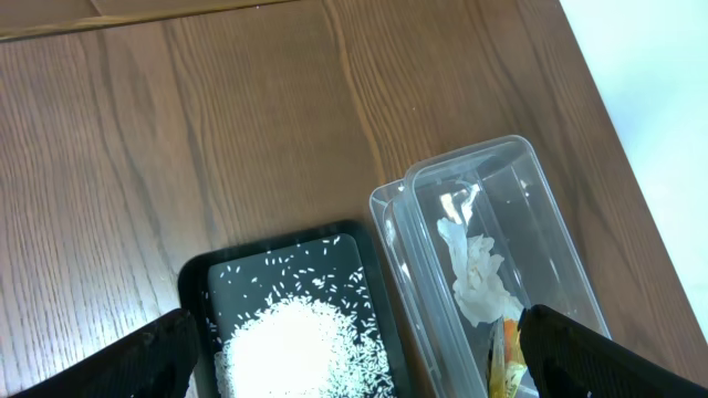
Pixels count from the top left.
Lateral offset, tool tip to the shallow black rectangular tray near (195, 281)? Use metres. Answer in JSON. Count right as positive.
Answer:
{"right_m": -0.161}
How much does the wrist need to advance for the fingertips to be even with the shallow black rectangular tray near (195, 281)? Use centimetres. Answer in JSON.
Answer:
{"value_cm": 21.4}
